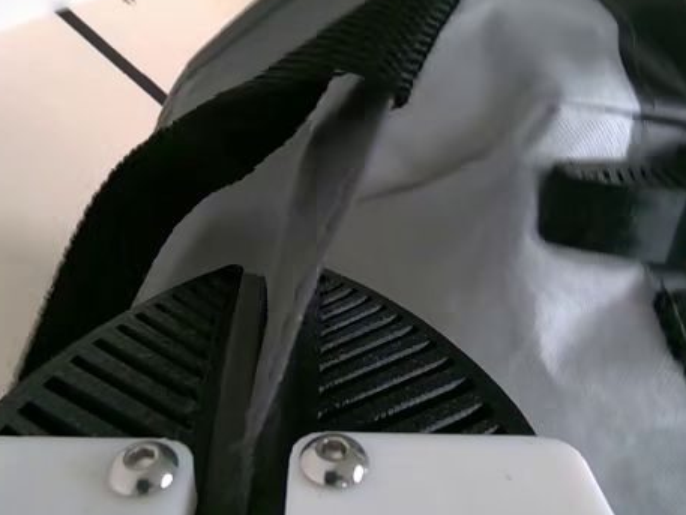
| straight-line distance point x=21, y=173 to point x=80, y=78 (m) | 0.136 |
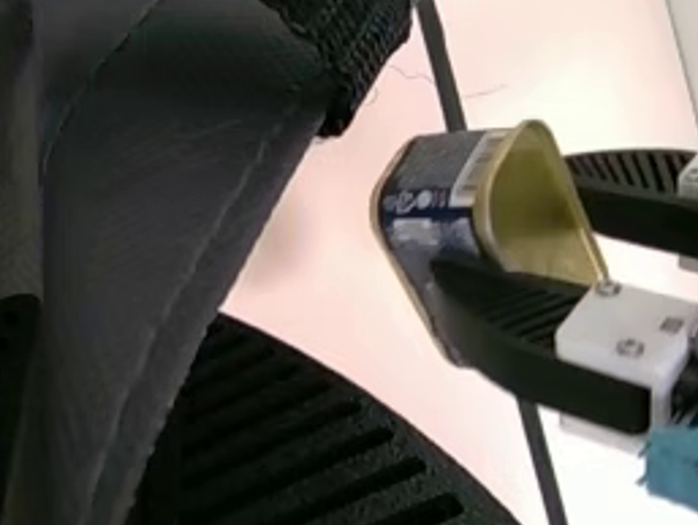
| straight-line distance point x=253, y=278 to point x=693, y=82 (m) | 0.462 |
